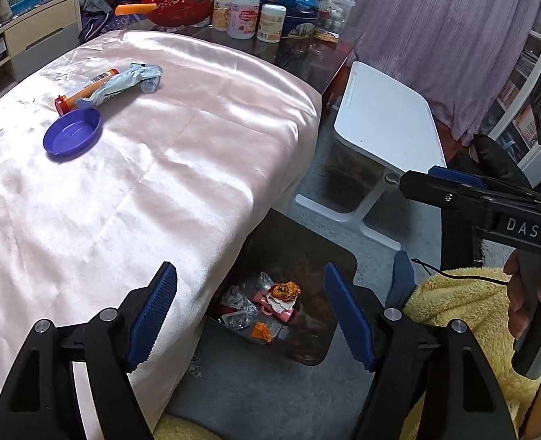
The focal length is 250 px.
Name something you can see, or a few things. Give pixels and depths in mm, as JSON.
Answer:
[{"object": "white side table", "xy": [385, 122], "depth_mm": 572}, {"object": "dark square trash bin", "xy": [341, 260], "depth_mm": 399}, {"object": "crumpled silver tube", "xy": [126, 83], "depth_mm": 221}, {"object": "red basket", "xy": [183, 0], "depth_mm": 331}, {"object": "orange tube", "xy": [88, 89], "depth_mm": 214}, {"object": "purple lid", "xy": [72, 134], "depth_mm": 204}]

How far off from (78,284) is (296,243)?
13.31 inches

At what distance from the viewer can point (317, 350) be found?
30.2 cm

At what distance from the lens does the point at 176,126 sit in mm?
238

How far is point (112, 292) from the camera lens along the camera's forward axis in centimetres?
14.7

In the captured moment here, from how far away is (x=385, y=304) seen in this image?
0.59m

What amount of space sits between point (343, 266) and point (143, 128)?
0.35 metres

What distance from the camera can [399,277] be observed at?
61.8cm

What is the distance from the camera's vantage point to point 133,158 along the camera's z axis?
206 mm

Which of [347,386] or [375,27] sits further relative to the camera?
[375,27]

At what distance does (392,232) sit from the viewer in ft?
2.34

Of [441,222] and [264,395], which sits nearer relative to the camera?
[264,395]

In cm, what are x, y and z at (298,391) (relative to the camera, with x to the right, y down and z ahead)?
(6.7, 37.7, 45.2)

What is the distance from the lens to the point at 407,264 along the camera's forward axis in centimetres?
64.6

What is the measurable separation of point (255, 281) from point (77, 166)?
0.42m

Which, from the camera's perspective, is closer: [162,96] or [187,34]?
[162,96]

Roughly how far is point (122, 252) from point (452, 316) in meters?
0.54

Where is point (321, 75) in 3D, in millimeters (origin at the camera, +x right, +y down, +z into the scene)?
(96, -253, 383)
